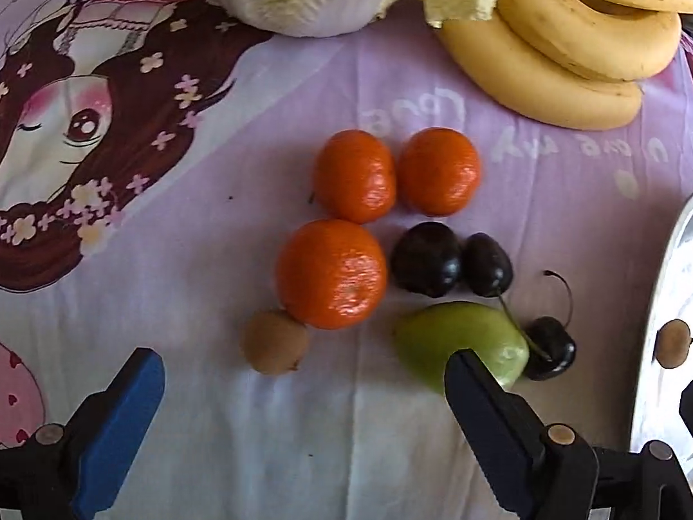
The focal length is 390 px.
Which side of the small round brown fruit at column 273, row 340 would I tap, right or left as seen in the image, to move it closer to the green fruit at column 430, row 334?
Left.
Tap the green fruit at column 430, row 334 on its left side, camera view. Does the green fruit at column 430, row 334 end up closer or farther, relative to the small round brown fruit at column 273, row 340?
Farther.
